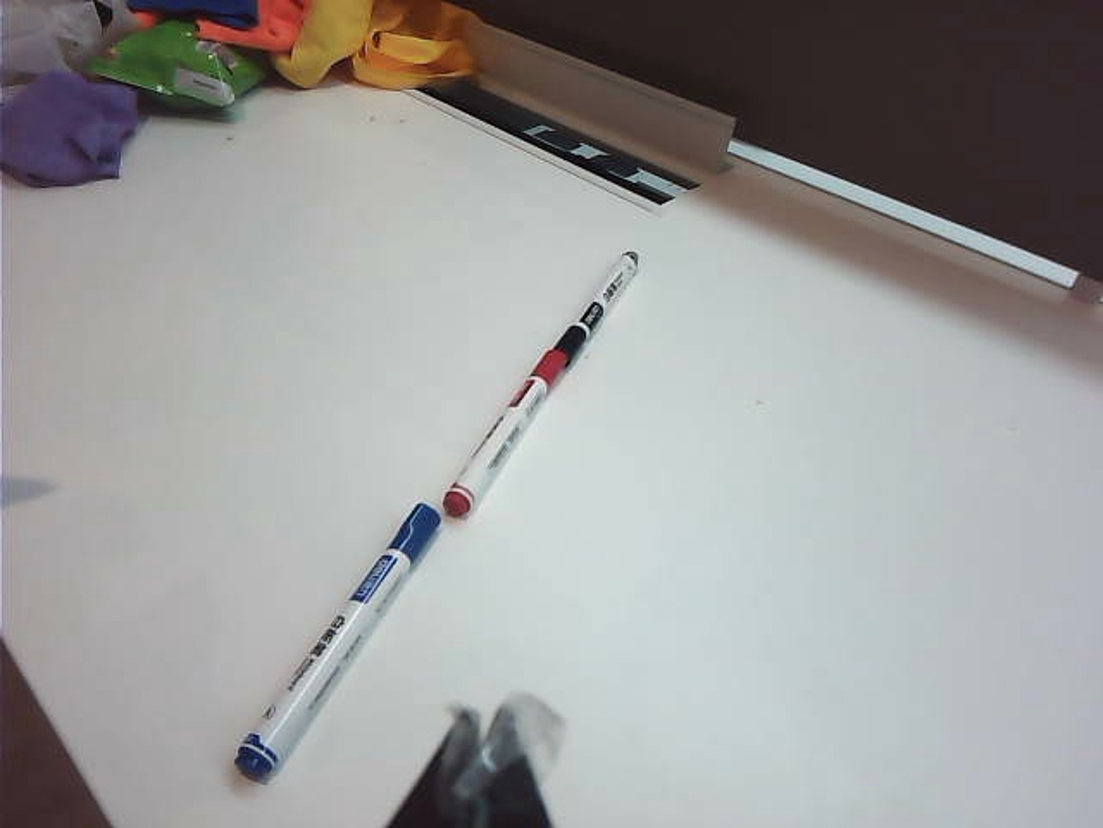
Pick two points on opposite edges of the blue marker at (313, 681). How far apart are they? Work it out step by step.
Actual size ≈ 14.3 cm
Opposite edges: (245, 775), (437, 514)
Size in pixels = √((437 − 245)² + (775 − 514)²) = 324 px
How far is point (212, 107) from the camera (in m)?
0.802
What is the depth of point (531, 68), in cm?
85.8
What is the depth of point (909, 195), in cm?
67.2
